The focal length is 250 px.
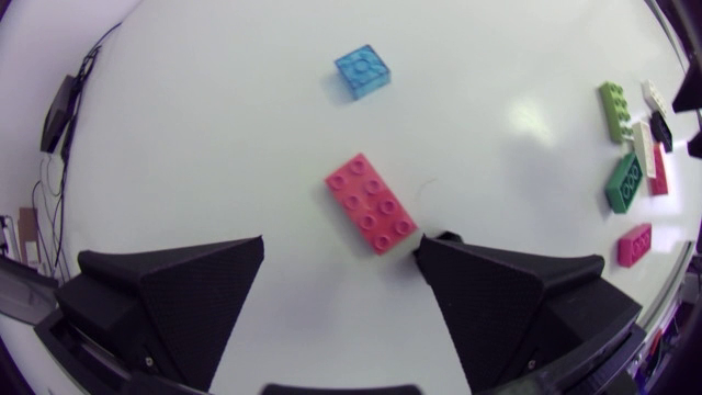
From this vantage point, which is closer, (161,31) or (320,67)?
(320,67)

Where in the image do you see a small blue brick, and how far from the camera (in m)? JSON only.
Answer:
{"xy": [363, 72], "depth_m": 0.168}

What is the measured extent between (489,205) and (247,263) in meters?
0.163

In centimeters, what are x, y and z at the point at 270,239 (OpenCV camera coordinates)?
(-5.4, 4.8, 18.6)

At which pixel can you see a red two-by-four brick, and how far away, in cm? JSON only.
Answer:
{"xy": [371, 203], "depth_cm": 15.4}

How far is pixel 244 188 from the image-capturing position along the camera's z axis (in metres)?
0.195

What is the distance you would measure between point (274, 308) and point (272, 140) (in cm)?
13.7

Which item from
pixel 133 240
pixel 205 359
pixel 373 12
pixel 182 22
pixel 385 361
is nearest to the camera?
pixel 205 359

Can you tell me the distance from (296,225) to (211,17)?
0.278 metres

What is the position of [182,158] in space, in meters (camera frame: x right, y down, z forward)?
(-0.156, -0.020, 0.213)

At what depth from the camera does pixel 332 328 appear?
0.553 ft

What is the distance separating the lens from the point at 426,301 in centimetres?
15.9

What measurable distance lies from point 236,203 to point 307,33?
166 mm

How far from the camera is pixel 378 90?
184 mm

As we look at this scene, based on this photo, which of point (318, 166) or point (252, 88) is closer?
point (318, 166)

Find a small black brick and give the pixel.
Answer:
[444, 236]

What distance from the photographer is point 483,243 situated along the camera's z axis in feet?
0.513

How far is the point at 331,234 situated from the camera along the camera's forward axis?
7.00 inches

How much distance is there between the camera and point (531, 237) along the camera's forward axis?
0.148 m

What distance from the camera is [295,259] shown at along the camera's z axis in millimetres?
180
